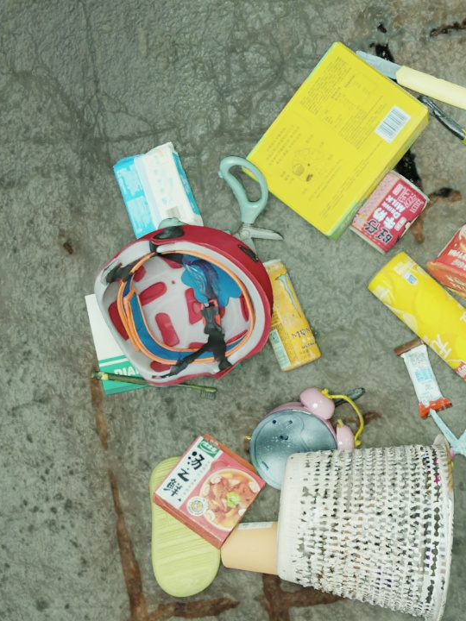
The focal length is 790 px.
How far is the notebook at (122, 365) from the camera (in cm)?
113.5
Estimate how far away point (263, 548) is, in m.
1.034
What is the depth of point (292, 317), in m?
1.047
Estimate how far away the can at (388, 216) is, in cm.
104.3
